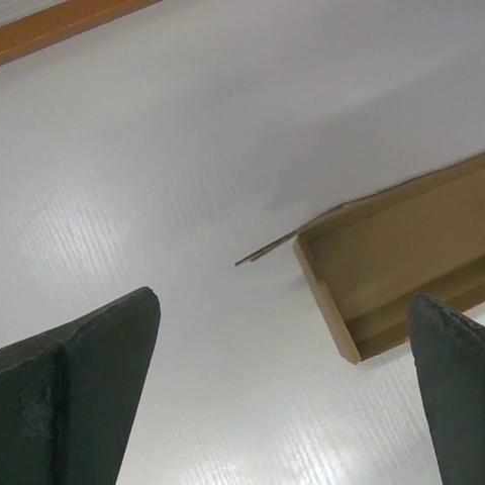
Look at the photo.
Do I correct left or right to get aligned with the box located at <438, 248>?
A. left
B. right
B

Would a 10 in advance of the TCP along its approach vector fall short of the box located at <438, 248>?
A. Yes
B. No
B

